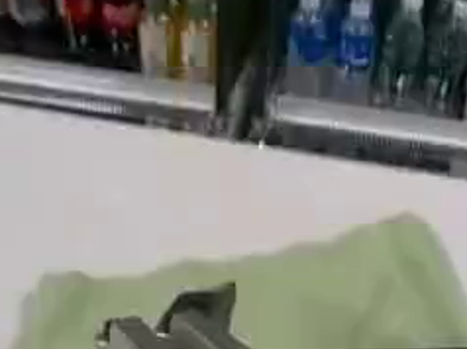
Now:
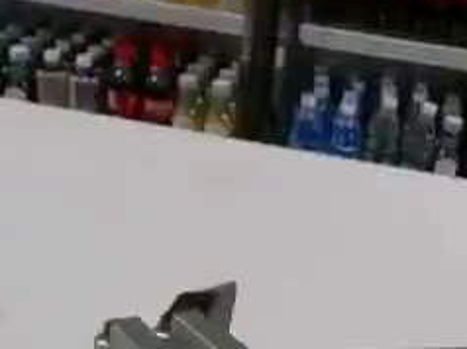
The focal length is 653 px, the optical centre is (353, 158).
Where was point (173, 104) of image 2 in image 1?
[139, 9]
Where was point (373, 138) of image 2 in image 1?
[392, 47]
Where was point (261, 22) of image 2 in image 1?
out of view
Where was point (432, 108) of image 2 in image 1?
out of view
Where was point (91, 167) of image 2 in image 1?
out of view
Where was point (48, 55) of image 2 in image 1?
out of view
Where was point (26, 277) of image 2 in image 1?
out of view
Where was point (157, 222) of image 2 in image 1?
out of view
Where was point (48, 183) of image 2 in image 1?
out of view
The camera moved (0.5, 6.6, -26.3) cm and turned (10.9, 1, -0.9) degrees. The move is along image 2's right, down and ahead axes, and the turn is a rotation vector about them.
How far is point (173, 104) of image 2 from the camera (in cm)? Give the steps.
Match in image 1: (139, 9)
Lens distortion: small
Corrected for the turn = (139, 9) rotated by (-10.9, -1, 0.9) degrees = (133, 132)
Disparity in x = 133 − 173 = -40 px
Pixels from centre = 133 − 353 = -220 px
Depth = (focal length × move right − pixels from centre × move ahead) / disparity = (653 × 0.5 − (-220) × (-26.3)) / (-40) = (326.5 − 5786) / (-40) = -5459.5 / (-40) = 136.5 cm
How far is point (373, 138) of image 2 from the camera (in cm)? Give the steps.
Match in image 1: (392, 47)
Lens distortion: small
Corrected for the turn = (392, 47) rotated by (-10.9, -1, 0.9) degrees = (381, 173)
Disparity in y = 173 − 138 = 35 px
Pixels from centre = 173 − 158 = 15 px
Depth = (focal length × move down − pixels from centre × move ahead) / disparity = (653 × 6.6 − 15 × (-26.3)) / 35 = (4309.8 − (-394.5)) / 35 = 4704.3 / 35 = 134.4 cm
